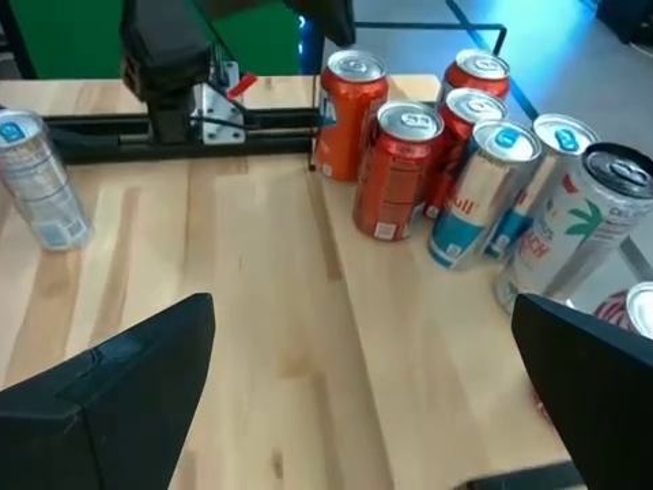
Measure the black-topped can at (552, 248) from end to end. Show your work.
True size: about 15.5 cm
Opposite edges: (501, 303), (642, 155)
Size in pixels = sqrt((642 - 501)^2 + (303 - 155)^2) = 204 px
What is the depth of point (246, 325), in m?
0.410
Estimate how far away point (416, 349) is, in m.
0.359
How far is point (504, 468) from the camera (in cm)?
30.5
